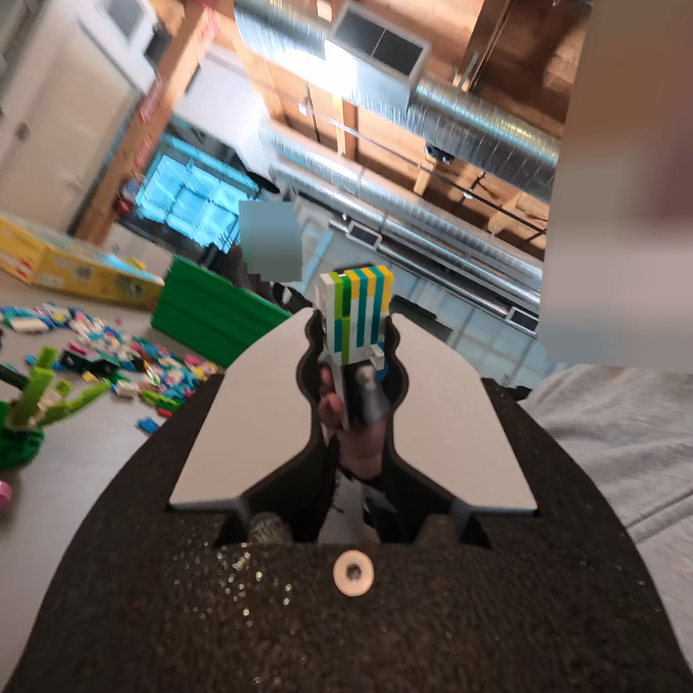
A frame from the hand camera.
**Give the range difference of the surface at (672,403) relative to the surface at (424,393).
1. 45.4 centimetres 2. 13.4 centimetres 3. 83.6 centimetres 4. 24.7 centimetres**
2

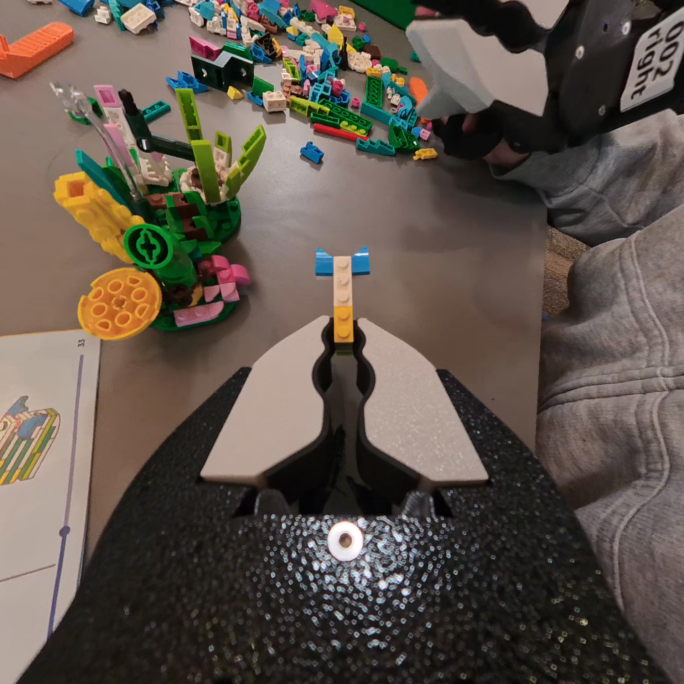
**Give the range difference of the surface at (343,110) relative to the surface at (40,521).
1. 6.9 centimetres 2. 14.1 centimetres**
2

